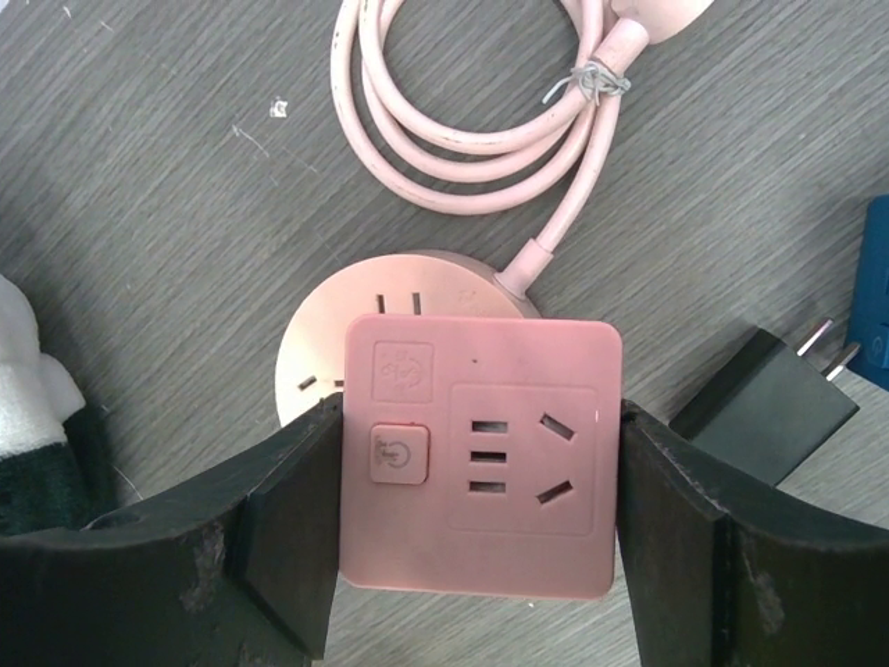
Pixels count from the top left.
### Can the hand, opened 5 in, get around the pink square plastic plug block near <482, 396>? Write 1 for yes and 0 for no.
1

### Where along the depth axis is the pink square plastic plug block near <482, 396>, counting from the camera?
Roughly 124 mm

